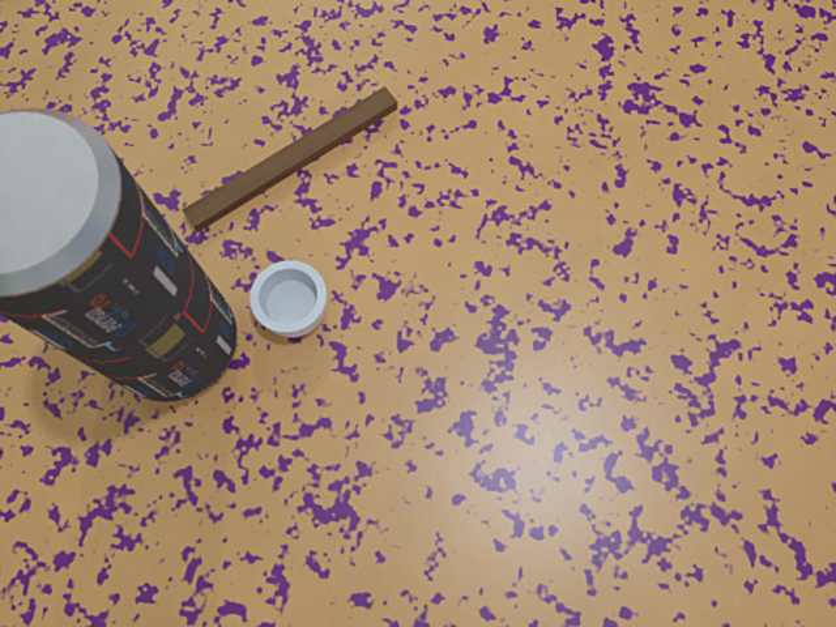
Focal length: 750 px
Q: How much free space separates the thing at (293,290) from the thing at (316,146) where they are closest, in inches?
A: 1.5
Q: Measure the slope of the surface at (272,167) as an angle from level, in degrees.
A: 1
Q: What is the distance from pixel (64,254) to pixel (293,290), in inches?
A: 5.5
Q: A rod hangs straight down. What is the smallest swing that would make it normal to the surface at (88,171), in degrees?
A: 0
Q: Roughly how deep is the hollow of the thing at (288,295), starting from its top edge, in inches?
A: 0.4
